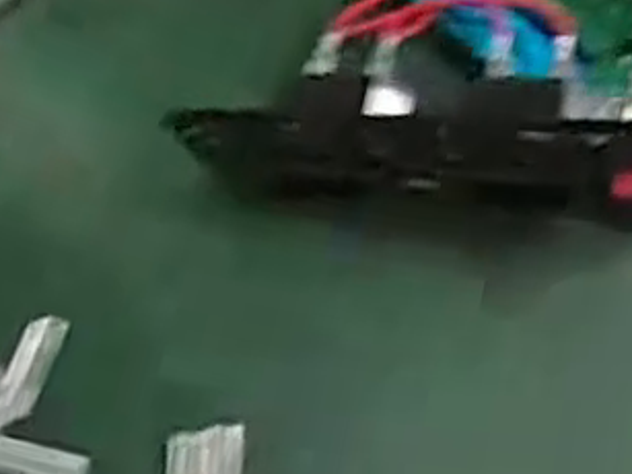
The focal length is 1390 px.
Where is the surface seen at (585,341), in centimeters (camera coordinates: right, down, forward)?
(7.8, 3.0, 40.2)

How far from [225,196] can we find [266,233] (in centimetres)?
1.6

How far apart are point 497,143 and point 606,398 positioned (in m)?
0.08

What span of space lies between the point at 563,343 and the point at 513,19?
9.6cm

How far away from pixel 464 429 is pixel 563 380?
0.03 m

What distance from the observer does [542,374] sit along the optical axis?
1.317 ft

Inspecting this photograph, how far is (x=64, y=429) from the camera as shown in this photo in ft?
1.38

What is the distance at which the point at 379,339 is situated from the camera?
0.41 meters

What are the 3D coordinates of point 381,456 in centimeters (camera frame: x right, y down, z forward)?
(1.9, 6.4, 40.8)

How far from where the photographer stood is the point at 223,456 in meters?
0.41

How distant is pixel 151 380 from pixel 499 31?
0.15m

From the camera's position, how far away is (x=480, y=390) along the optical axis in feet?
1.32

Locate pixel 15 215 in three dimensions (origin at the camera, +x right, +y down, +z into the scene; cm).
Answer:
(-8.9, -0.6, 42.2)

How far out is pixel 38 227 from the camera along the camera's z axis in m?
0.42

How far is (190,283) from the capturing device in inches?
16.46

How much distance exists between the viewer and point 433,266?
1.325 ft

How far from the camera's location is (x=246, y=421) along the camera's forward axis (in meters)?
0.41

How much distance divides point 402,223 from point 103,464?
0.371 ft
